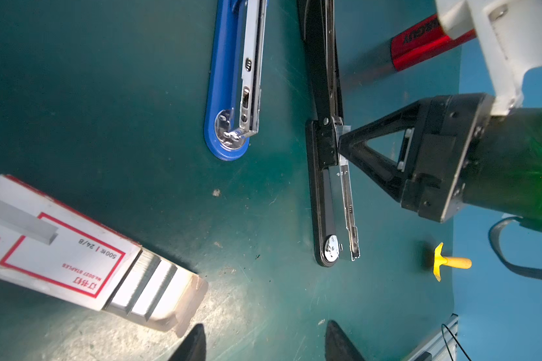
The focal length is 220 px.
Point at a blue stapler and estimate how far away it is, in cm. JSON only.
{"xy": [230, 125], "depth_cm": 15.2}
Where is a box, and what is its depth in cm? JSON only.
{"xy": [26, 241], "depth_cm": 10.5}
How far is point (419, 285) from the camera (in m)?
0.421
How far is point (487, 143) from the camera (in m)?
0.118
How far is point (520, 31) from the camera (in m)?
0.114
